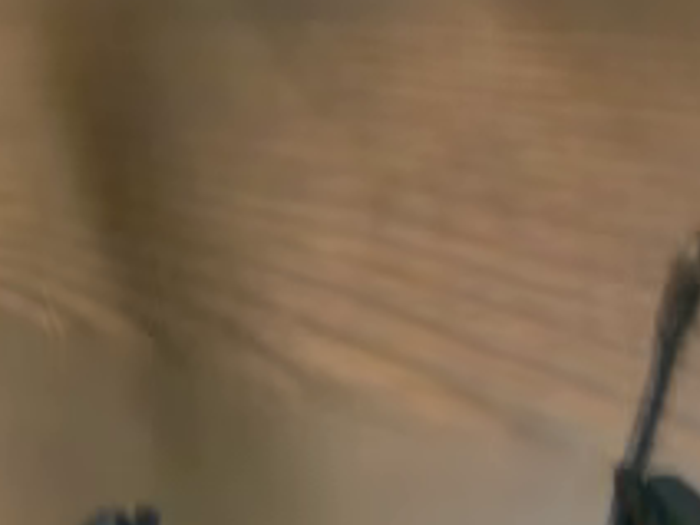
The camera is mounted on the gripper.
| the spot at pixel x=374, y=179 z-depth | 39.6 centimetres |
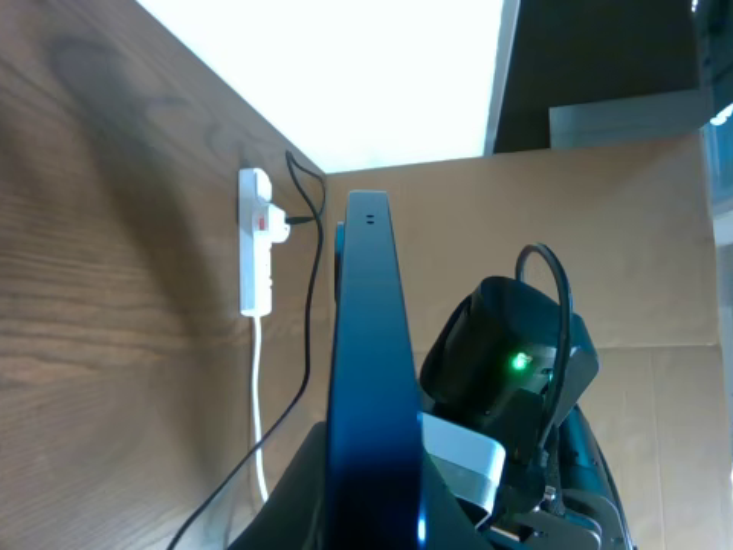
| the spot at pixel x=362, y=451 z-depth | 6.7 centimetres |
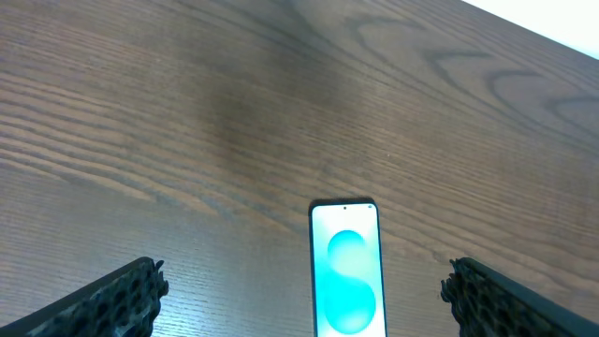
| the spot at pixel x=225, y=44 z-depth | 32.2 centimetres |
